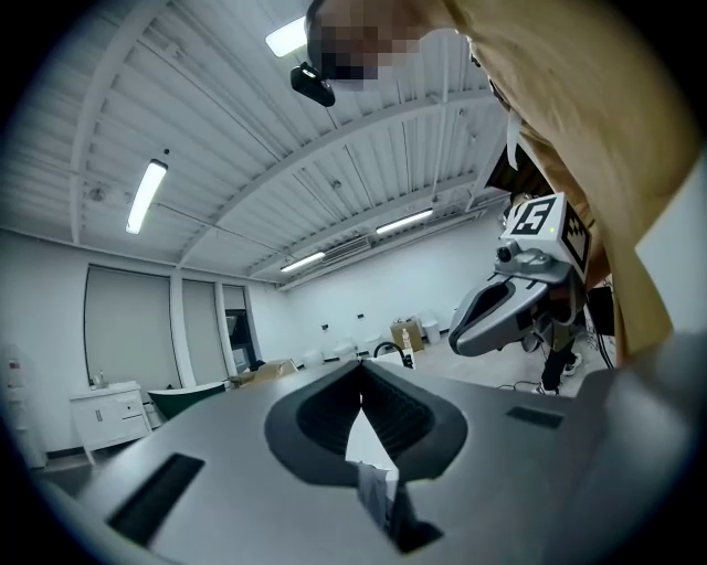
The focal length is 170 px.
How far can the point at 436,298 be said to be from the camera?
13.063 ft

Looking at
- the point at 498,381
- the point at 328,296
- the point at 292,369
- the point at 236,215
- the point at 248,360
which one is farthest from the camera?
the point at 328,296

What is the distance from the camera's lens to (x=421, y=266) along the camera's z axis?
4.157 m

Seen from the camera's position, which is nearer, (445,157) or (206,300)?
(445,157)

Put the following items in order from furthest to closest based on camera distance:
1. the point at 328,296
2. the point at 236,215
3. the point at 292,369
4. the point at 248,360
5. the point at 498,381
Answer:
the point at 328,296 → the point at 248,360 → the point at 292,369 → the point at 236,215 → the point at 498,381

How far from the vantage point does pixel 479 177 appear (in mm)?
2355

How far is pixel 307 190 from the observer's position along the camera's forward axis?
7.064 ft

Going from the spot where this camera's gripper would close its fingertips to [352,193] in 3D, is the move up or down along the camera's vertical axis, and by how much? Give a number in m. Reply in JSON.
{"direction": "up", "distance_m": 1.460}

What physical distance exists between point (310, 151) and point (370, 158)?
2.792 ft

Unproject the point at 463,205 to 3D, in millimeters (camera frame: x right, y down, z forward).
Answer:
(2602, -1850, 3517)

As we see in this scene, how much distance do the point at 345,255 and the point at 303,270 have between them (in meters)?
1.484

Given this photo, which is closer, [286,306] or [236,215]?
[236,215]

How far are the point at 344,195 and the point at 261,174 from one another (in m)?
1.282

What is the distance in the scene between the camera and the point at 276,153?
146.5 cm

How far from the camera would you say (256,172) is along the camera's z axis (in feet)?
5.196

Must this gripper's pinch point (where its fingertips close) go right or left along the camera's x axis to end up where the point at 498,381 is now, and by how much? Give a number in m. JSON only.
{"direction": "right", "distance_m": 1.578}

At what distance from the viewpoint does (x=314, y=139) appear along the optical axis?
4.788 feet

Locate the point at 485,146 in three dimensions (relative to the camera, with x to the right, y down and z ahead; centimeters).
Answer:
(201.9, -213.3, 181.3)

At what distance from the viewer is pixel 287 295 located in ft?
17.118

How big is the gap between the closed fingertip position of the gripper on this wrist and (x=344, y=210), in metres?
3.066

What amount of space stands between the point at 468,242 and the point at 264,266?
16.842ft

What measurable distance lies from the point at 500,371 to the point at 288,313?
525.0 centimetres

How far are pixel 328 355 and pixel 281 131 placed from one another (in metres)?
4.974

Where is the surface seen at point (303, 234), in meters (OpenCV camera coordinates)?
(-1.086, -0.926, 3.185)

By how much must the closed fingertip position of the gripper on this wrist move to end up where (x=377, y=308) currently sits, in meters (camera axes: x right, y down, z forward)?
(0.512, 0.685, 4.261)

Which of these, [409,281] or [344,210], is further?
[409,281]

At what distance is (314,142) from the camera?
4.778ft
